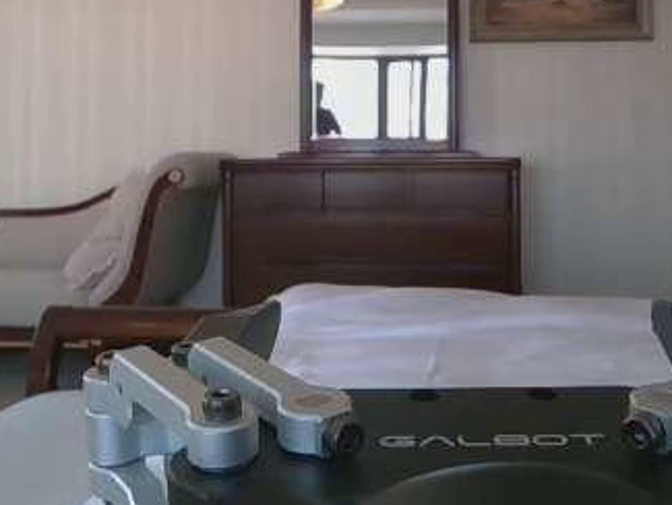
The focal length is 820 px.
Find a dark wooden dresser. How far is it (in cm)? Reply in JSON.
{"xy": [307, 218], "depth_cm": 310.3}
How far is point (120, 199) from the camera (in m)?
3.269
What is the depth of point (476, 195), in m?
3.091
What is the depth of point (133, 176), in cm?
343.0
